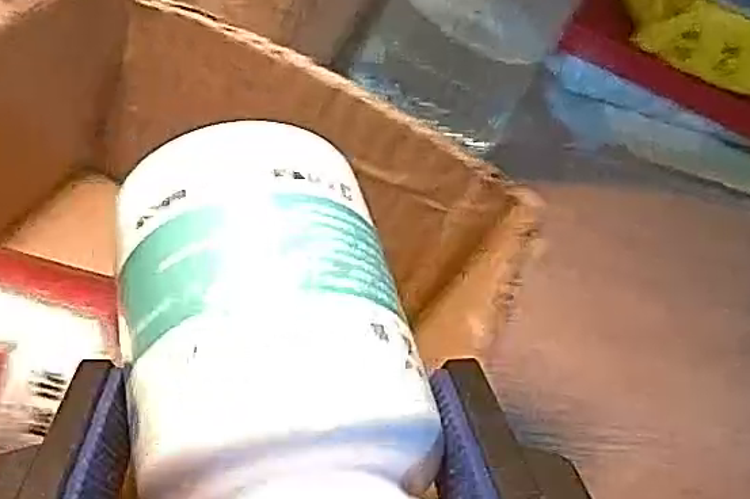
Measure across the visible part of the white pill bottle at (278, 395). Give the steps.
Real size ≈ 3.7 cm
Endpoints: (133, 425), (423, 367)
Size in pixels = √((423 − 133)² + (425 − 367)²) = 296 px
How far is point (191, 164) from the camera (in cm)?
12.5
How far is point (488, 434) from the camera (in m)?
0.10
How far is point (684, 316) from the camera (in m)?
0.30
